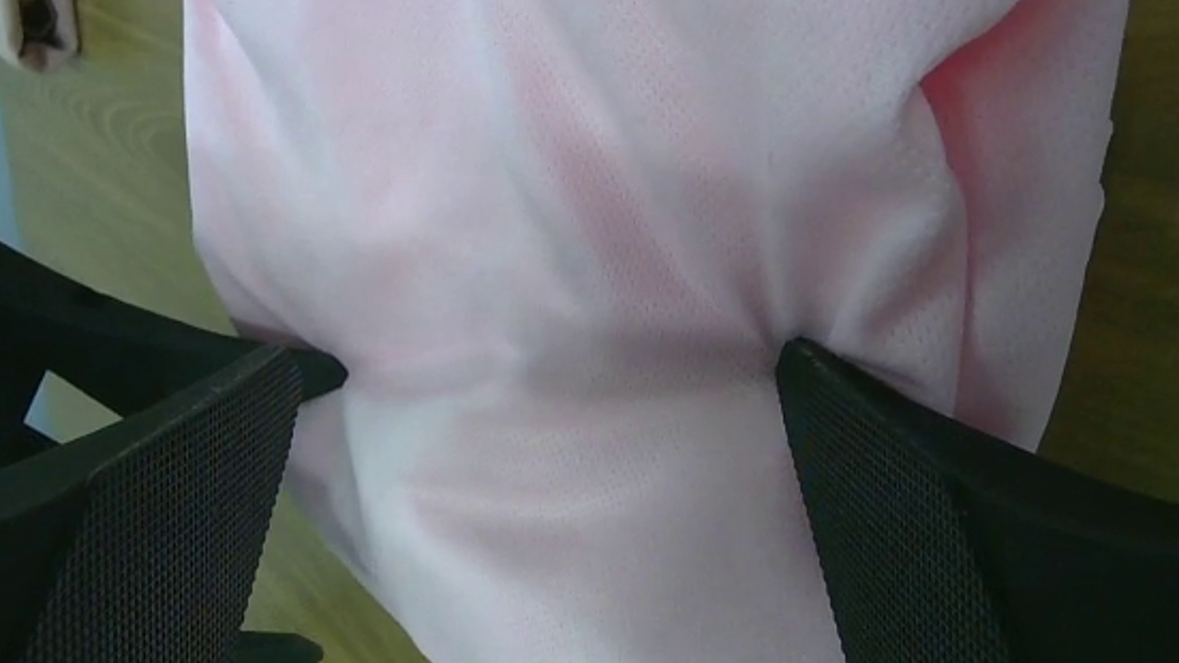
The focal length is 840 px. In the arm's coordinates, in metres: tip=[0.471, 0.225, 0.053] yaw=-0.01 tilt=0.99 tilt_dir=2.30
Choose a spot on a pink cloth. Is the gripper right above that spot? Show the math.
Pink cloth: at (598, 84)
Where the gripper would land: (575, 345)
Gap right in the picture ≈ 0.012 m
Gap up in the picture ≈ 0.047 m
Picture right, in the arm's axes = (cos(yaw), sin(yaw)) = (cos(-0.01), sin(-0.01)) = (1.000, -0.010)
Picture up, in the arm's axes = (-sin(yaw), cos(yaw)) = (0.010, 1.000)
Move = gap right · picture right + gap up · picture up = 0.012 · (1.000, -0.010) + 0.047 · (0.010, 1.000) = (0.012, 0.047) m
New position = tip + move = (0.471, 0.225) + (0.012, 0.047) = (0.483, 0.272) m
Distance to move = √(0.012² + 0.047²) = 0.049 m
Lined up (within 0.02 m)? 0.049 ≥ 0.02, so no
